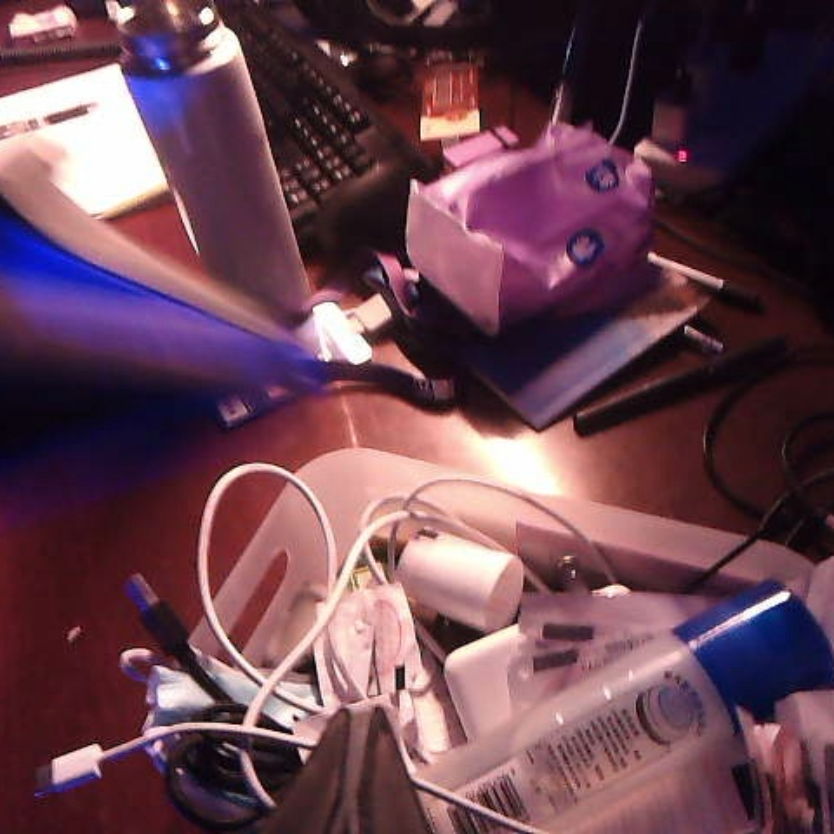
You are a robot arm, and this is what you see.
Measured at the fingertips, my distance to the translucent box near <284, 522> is 9.8 inches.
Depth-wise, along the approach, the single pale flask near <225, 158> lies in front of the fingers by 15.6 inches.
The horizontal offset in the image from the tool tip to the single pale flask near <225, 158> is 4.7 inches to the left.
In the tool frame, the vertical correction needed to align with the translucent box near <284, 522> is 5.3 inches down.
